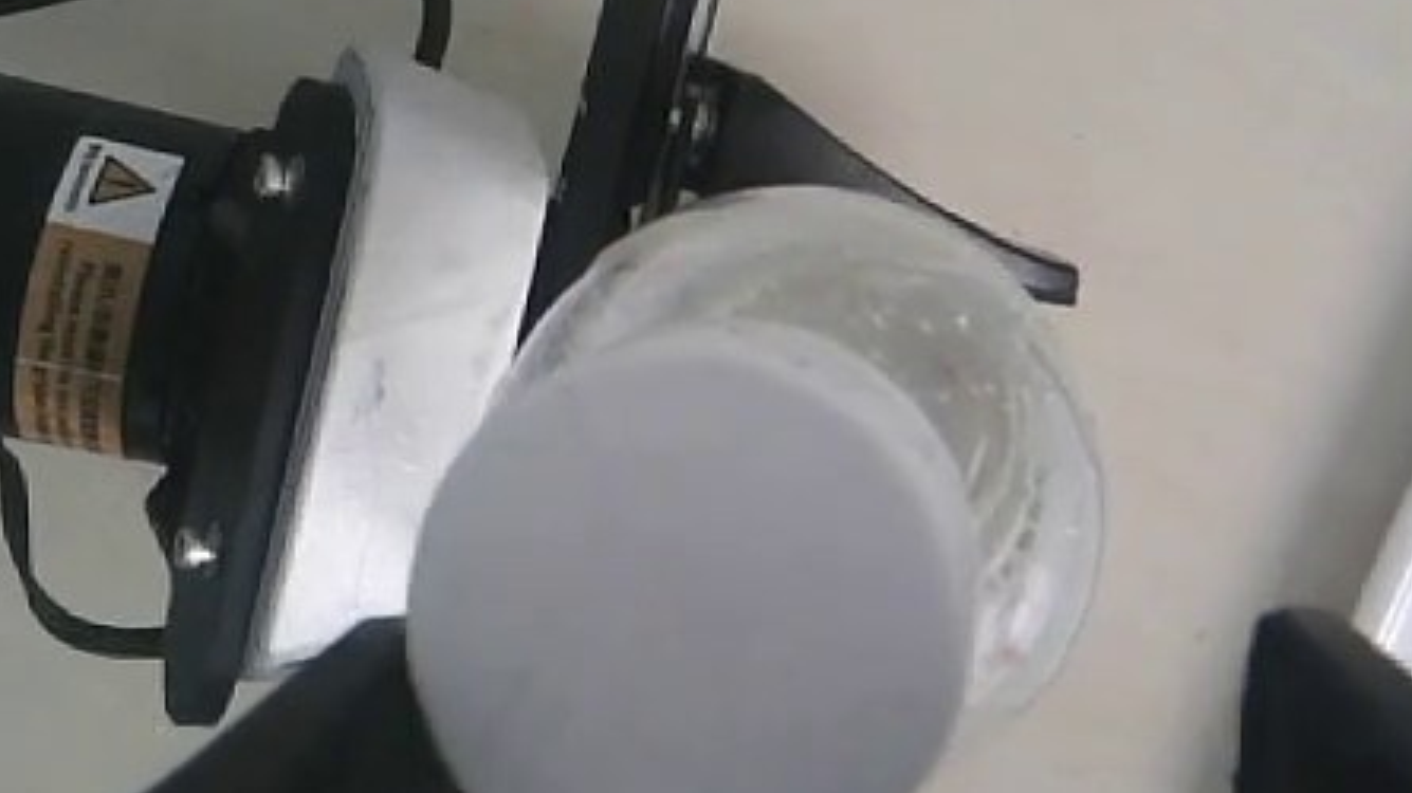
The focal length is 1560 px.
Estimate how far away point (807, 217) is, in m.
0.162
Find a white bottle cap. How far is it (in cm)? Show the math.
Location: (699, 559)
Endpoints: (410, 613), (972, 613)
Size in the image = 972 − 410 = 562 px
Actual size ≈ 3.7 cm
Distance = focal length × actual size / size in the image = 1560 × 3.7 / 562 = 10.3 cm
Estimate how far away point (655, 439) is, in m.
0.101
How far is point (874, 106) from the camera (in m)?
0.330
